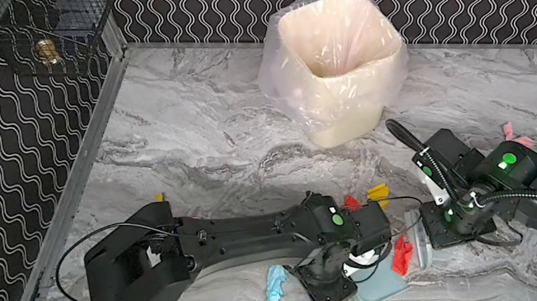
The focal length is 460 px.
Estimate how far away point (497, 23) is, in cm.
121.6
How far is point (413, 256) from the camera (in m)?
0.86
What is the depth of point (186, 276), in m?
0.44
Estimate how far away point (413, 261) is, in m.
0.86
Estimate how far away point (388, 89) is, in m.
0.93
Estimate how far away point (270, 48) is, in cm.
91.0
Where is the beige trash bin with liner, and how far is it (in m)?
(334, 63), 0.998 m
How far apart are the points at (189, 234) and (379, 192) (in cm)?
55.8
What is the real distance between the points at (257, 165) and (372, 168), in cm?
25.0
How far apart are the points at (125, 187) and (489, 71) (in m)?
0.91
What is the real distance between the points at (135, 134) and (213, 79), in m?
0.23
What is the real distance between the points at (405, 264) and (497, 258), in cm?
18.1
